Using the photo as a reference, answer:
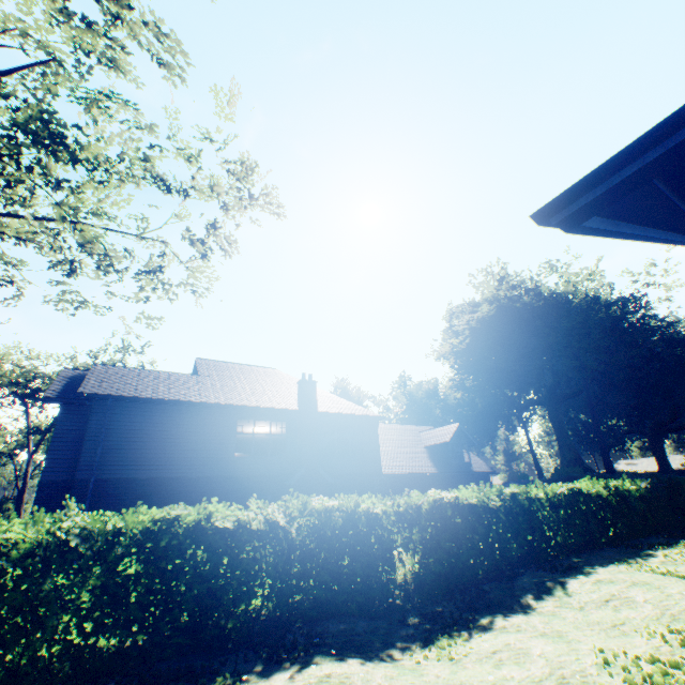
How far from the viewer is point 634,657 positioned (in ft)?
17.1

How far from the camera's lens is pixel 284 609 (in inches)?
282

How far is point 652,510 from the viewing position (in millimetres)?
16453

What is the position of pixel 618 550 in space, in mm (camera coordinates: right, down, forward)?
(10071, 7607, 12516)

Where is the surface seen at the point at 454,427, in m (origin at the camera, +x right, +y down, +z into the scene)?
(8.31, 6.32, 25.45)

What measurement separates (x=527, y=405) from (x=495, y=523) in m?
47.3

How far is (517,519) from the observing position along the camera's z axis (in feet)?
37.0

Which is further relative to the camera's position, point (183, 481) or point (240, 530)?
point (183, 481)

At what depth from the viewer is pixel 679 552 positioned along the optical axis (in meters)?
11.2

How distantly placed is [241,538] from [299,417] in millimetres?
12158

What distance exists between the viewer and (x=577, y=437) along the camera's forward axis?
2221 inches

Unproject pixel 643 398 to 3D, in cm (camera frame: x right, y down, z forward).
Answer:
(4198, 783, 4772)

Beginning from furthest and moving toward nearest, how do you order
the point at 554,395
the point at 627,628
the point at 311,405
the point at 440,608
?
1. the point at 554,395
2. the point at 311,405
3. the point at 440,608
4. the point at 627,628

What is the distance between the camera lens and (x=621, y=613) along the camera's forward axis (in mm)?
7184

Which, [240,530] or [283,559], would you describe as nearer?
[283,559]

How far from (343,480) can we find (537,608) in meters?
12.6

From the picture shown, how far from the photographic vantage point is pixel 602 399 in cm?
4653

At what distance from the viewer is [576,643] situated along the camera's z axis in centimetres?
586

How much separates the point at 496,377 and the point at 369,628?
5114 cm

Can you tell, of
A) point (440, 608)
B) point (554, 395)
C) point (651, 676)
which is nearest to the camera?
point (651, 676)

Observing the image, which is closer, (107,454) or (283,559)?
(283,559)

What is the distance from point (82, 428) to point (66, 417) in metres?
0.78

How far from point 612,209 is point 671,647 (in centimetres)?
719
